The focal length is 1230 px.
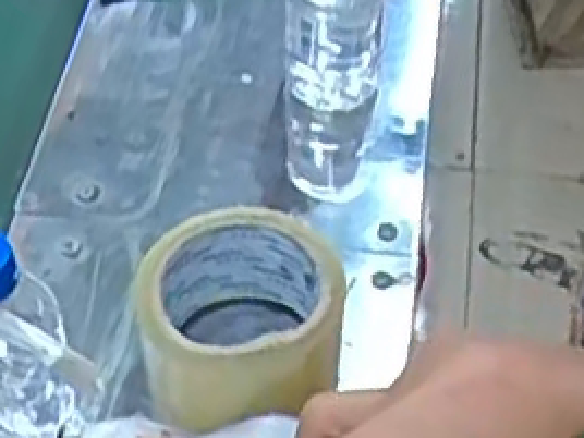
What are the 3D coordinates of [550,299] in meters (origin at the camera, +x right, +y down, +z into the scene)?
(0.360, 0.112, 1.705)

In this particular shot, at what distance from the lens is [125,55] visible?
0.814m

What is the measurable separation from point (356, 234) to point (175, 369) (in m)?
0.159

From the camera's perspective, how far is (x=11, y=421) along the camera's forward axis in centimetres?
59.4

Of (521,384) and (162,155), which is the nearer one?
(521,384)

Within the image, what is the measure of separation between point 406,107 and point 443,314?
771mm

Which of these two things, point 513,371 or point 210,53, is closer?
point 513,371

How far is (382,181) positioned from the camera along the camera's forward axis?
0.815 m

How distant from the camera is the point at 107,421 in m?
0.618

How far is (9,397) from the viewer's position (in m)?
0.592

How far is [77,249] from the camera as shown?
70.2 cm

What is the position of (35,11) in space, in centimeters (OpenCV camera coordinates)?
(-18.2, -14.7, 87.8)

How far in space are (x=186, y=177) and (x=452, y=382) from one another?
0.560 m

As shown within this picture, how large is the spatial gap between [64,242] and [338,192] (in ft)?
0.682

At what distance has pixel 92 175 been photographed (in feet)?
2.447

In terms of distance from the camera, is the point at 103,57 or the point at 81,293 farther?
the point at 103,57

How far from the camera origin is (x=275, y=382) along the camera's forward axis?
585 mm

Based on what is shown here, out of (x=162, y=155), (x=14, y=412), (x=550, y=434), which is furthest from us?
(x=162, y=155)

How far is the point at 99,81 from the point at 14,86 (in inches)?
2.52

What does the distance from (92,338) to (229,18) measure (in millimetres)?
276

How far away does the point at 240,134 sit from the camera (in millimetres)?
777

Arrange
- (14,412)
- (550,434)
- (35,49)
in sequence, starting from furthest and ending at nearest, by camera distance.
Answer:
1. (35,49)
2. (14,412)
3. (550,434)

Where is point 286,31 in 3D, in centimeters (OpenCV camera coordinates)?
(-0.3, -11.8, 77.5)
